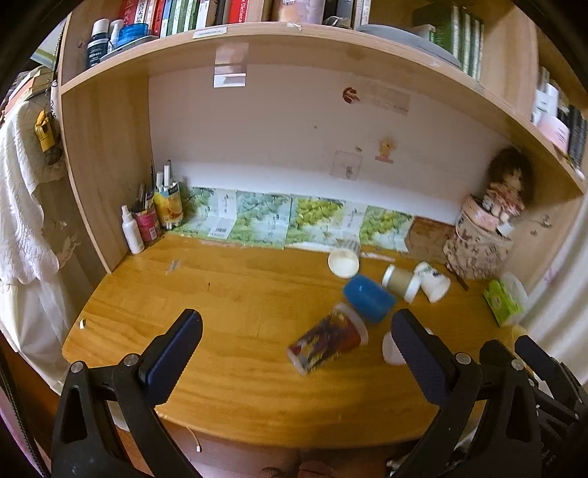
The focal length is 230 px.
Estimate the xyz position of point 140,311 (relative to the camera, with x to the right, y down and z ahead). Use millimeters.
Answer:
(-317, 135, 375)

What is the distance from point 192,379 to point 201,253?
0.315 metres

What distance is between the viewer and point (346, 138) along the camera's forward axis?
49.5cm

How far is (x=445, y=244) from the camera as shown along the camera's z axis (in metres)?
0.637

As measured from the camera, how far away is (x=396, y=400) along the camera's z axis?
293 millimetres

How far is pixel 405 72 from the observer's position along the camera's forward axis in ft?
1.198

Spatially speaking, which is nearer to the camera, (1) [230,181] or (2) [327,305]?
(2) [327,305]

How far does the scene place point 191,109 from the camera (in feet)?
1.511

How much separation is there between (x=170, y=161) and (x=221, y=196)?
0.191 metres

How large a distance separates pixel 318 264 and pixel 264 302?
0.173 meters

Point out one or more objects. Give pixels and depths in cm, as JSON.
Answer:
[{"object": "bench", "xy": [221, 294], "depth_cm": 44.3}]

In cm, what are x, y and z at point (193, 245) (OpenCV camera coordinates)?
(-26.2, -0.1, 55.1)

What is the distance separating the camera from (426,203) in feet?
1.880

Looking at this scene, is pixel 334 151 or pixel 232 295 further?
pixel 334 151

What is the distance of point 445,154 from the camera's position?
47.6 cm

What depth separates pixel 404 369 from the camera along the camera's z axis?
1.118ft

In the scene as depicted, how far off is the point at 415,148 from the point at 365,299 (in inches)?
15.75

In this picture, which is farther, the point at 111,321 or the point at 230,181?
the point at 230,181
